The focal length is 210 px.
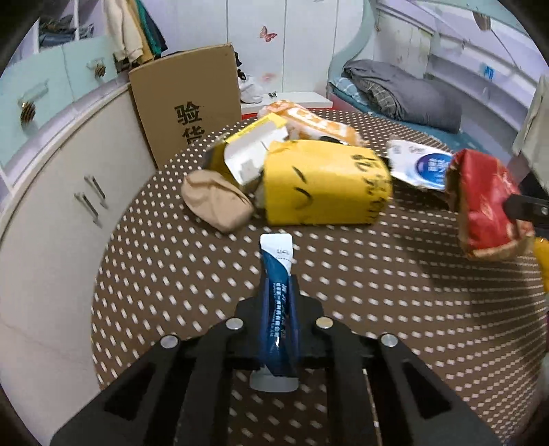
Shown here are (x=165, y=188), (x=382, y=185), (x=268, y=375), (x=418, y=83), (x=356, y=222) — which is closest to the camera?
(x=268, y=375)

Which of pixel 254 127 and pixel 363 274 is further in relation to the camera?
pixel 254 127

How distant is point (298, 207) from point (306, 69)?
1671 mm

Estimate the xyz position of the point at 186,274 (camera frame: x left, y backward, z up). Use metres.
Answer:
(0.064, -0.139, -0.033)

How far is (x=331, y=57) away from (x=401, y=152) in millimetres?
1647

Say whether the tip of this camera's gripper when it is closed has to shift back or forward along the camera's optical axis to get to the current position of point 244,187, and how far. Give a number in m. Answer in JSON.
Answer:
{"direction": "forward", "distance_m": 0.035}

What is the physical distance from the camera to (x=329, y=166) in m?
0.134

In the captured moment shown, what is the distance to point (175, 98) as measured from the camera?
670 millimetres

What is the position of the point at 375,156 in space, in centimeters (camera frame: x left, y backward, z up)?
(-7.6, -14.3, 5.6)

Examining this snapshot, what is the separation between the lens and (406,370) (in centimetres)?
5.0

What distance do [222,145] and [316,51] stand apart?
1.660 m

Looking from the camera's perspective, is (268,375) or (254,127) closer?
(268,375)

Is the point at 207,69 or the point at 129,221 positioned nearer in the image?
the point at 129,221

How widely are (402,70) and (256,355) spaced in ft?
7.060

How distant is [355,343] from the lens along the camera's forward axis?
0.065m

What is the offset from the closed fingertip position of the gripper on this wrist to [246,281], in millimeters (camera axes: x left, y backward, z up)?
(20, -7, 0)

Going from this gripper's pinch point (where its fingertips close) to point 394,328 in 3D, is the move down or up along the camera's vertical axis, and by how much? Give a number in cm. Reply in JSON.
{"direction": "down", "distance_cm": 3.1}

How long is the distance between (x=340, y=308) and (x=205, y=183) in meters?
0.135

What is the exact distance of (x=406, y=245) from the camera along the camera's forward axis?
0.500ft

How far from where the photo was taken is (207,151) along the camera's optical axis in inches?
6.41

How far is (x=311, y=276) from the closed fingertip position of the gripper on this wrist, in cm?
2.6

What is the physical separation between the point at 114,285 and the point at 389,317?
208mm

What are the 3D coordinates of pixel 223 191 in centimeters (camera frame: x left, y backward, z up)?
(4.2, -16.2, 3.0)

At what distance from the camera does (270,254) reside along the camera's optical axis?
13.8cm

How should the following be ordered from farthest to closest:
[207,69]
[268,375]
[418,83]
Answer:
[418,83], [207,69], [268,375]

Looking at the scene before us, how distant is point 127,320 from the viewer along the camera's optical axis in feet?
0.372

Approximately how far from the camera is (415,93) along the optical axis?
933 millimetres
